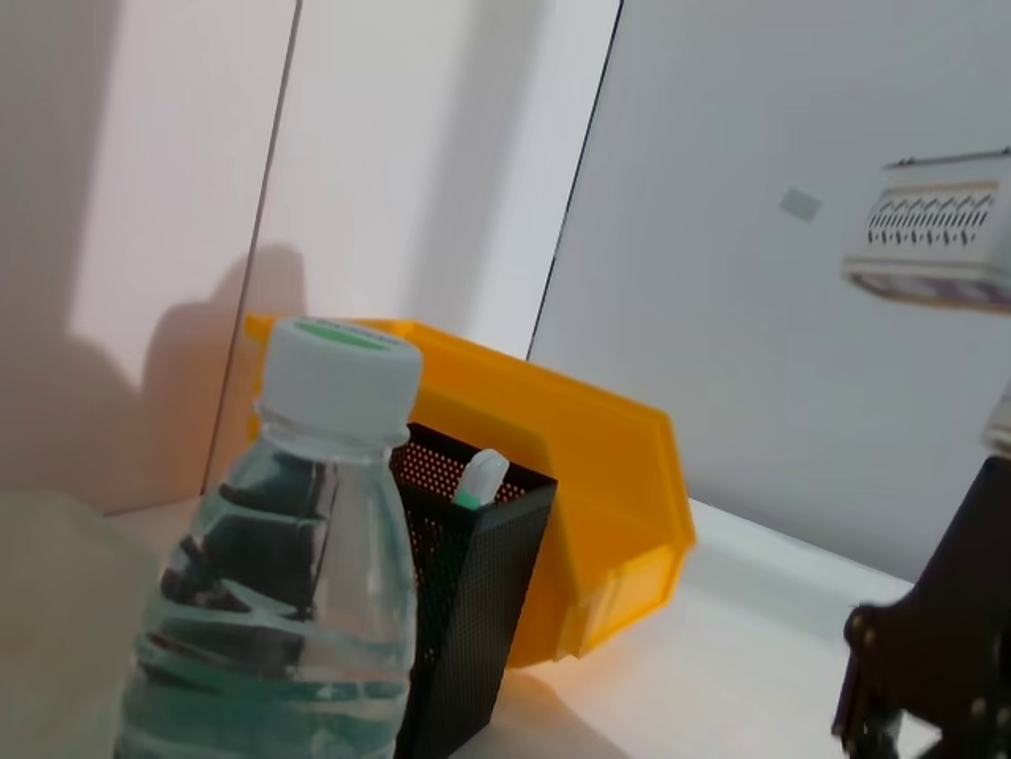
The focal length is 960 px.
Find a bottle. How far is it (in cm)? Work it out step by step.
Position in the image: (275, 652)
Edge pixels: (188, 534), (413, 568)
Span in pixels = sqrt((413 - 188)**2 + (568 - 534)**2) = 228 px
Real span ~ 4.8 cm
Depth = focal length * real span / span in pixels = 960 * 4.8 / 228 = 20.2 cm
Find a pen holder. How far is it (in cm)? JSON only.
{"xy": [476, 557], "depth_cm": 32.9}
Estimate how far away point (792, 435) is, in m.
0.812
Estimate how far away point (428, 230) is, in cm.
67.3
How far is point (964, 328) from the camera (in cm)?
75.8
